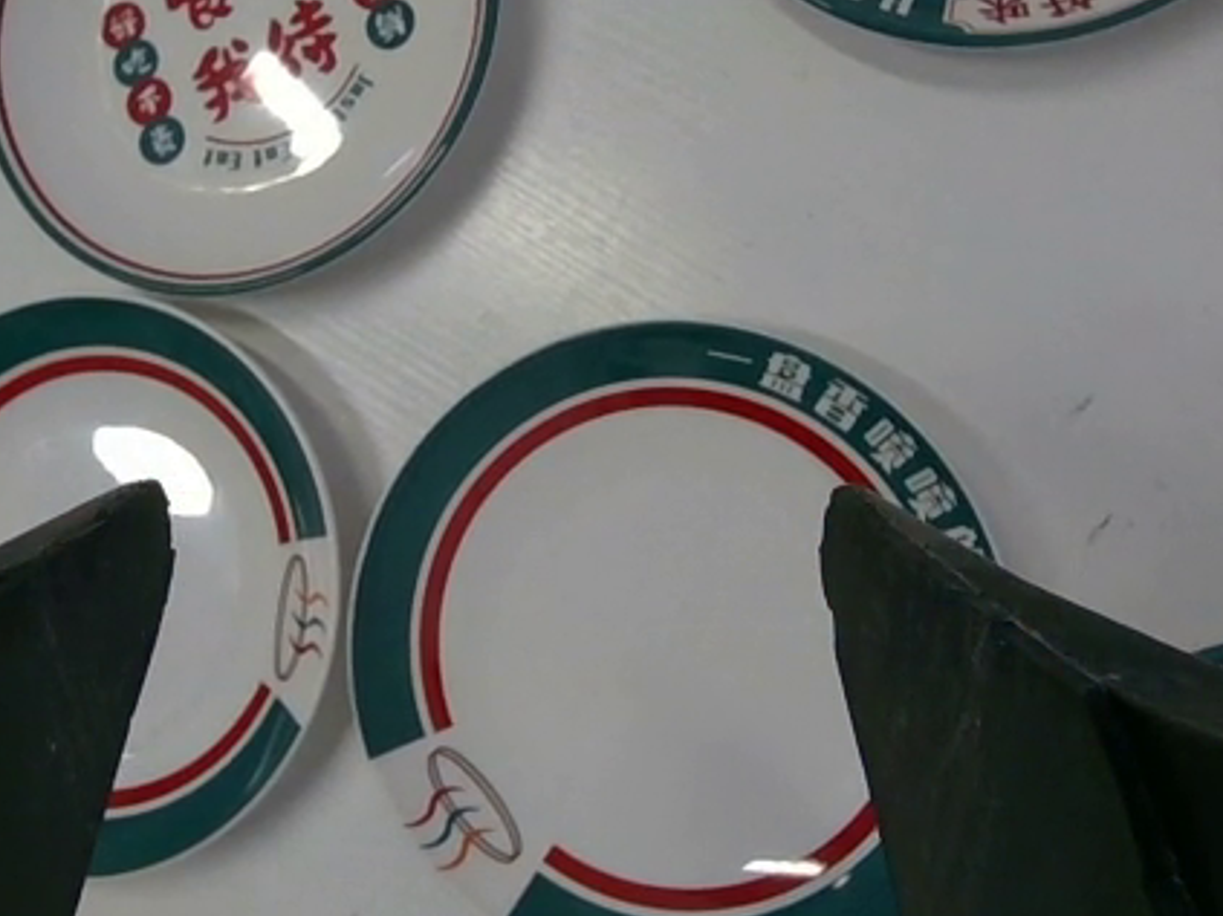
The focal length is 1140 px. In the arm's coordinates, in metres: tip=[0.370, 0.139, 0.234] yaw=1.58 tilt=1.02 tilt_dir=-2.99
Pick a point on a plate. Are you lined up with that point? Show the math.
Plate: pixel (235, 36)
Going straight down, the gripper lands at: (681, 513)
Error right in the image ~ -0.158 m
Error up in the image ~ 0.171 m
Image right, in the arm's axes = (cos(yaw), sin(yaw)) = (cos(1.58), sin(1.58)) = (-0.009, 1.000)
Image up, in the arm's axes = (-sin(yaw), cos(yaw)) = (-1.000, -0.009)
Move = error right * image right + error up * image up = -0.158 * (-0.009, 1.000) + 0.171 * (-1.000, -0.009) = (-0.170, -0.160) m
Target = tip + move = (0.370, 0.139) + (-0.170, -0.160) = (0.200, -0.021) m
Distance to move = sqrt((-0.170)**2 + (-0.160)**2) = 0.233 m
Lined up (within 0.02 m)? 0.233 >= 0.02, so no
